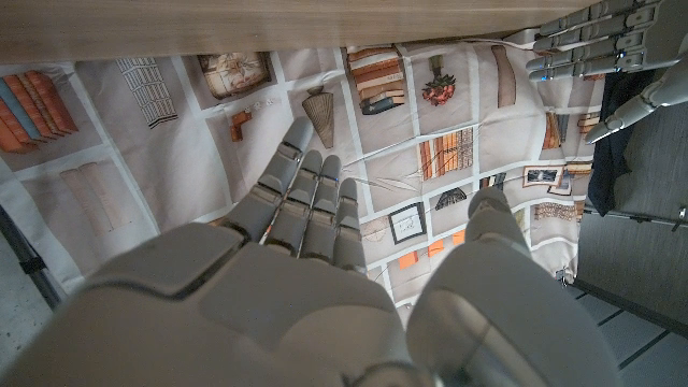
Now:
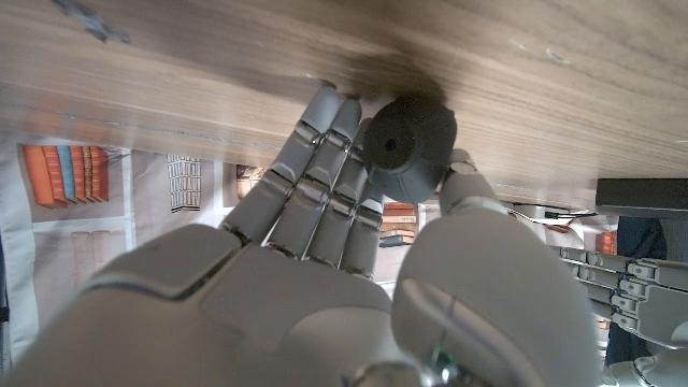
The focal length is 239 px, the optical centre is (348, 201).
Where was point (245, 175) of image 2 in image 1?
[211, 67]
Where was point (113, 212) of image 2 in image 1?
[89, 141]
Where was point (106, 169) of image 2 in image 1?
[58, 95]
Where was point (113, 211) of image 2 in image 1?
[89, 140]
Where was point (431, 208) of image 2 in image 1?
[417, 58]
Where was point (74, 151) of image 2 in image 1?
[11, 82]
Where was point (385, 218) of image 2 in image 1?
[371, 82]
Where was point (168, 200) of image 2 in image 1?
[141, 116]
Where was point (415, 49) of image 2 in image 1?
out of view
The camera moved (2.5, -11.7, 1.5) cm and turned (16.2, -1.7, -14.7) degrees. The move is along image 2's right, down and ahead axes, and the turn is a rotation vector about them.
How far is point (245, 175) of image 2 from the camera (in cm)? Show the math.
Same point in image 1: (211, 67)
Lens distortion: small, but non-square pixels can throw off triangulation
Depth by eye ≈ 56.0 cm
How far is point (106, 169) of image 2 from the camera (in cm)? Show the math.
Same point in image 1: (58, 95)
Lens distortion: small, but non-square pixels can throw off triangulation
Depth by eye ≈ 50.6 cm
